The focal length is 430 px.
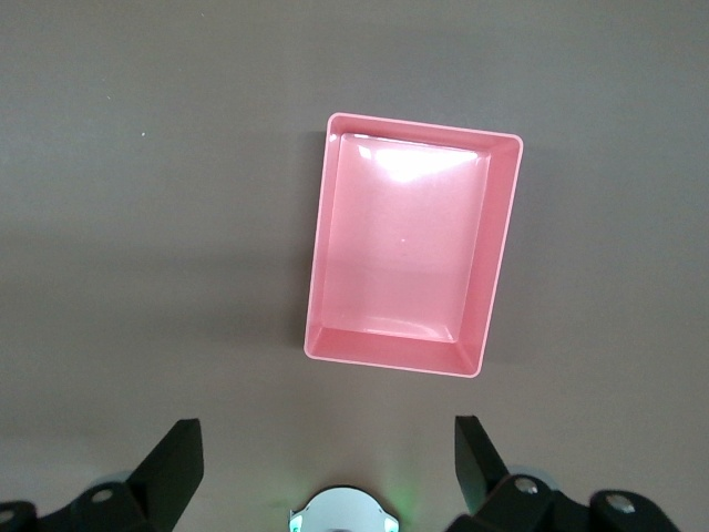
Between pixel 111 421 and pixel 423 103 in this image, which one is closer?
pixel 423 103

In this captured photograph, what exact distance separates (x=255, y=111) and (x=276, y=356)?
0.376 meters

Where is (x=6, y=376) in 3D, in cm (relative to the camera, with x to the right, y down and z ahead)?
(-58.8, 18.2, 71.2)

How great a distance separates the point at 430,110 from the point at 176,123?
368 millimetres

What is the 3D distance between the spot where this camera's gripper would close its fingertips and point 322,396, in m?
0.560

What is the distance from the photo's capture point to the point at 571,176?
0.620 meters

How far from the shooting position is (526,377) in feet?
2.248

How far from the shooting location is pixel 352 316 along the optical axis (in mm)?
674

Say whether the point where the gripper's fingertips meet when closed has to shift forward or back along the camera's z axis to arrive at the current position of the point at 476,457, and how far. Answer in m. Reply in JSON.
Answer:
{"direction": "back", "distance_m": 0.043}

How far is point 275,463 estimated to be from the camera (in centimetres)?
73.0

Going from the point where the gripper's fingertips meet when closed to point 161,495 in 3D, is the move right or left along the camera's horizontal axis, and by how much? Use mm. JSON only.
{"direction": "left", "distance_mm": 44}

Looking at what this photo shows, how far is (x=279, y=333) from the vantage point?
0.682m

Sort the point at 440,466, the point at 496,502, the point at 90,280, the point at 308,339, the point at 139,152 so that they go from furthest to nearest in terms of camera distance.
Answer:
the point at 440,466
the point at 90,280
the point at 139,152
the point at 308,339
the point at 496,502

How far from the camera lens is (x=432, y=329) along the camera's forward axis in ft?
2.212

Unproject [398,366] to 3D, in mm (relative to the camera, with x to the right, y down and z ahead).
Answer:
(56, 135, 588)

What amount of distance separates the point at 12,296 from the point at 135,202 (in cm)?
26.5

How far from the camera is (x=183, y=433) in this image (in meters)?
0.136

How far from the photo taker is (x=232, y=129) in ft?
2.037

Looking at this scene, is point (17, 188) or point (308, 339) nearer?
point (308, 339)

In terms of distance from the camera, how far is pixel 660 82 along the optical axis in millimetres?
591

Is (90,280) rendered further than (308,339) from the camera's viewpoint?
Yes

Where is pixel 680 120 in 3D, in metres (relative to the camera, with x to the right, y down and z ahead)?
(0.458, -0.209, 0.601)

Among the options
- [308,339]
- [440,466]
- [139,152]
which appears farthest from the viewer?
[440,466]

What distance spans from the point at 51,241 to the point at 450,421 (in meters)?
0.698

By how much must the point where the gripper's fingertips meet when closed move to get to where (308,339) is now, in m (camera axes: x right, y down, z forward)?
(-0.056, 0.039, 0.424)

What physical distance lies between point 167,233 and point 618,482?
84.6cm

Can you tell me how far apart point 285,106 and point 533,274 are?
44.4cm
